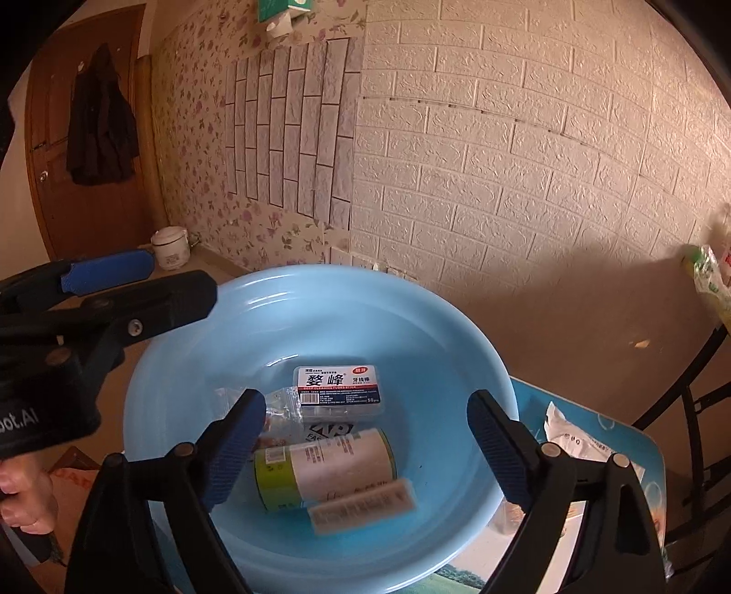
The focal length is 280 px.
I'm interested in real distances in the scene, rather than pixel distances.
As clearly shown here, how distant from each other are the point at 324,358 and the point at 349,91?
0.688 metres

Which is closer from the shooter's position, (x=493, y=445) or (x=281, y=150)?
(x=493, y=445)

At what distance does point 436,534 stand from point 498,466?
0.052 meters

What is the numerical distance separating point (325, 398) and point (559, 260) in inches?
23.49

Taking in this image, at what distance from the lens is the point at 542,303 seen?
601 millimetres

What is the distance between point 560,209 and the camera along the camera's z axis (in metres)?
0.466

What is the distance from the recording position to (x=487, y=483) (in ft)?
0.369

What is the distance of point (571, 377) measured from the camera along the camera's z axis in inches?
25.08

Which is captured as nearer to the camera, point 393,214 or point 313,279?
point 313,279

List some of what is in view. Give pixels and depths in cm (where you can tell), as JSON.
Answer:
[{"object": "table", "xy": [603, 427]}, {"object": "clear floss-pick box", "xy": [338, 393]}, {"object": "green-capped cylindrical container", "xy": [325, 469], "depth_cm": 15.6}, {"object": "blue basin", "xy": [320, 311], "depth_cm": 26.2}, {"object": "beige tissue pack", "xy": [363, 505], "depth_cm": 14.1}, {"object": "crinkled clear snack packet", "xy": [274, 414]}]

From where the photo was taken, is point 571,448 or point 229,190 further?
point 229,190

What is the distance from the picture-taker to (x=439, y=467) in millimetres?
169

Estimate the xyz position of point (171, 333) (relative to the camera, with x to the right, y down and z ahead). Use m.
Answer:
(-0.146, 0.015, 0.172)

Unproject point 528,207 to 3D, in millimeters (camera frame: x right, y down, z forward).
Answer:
(357, -234, 508)

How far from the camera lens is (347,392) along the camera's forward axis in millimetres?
230

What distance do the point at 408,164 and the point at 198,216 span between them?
1258 millimetres

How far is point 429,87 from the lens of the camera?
1.528ft

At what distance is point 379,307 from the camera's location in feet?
0.828
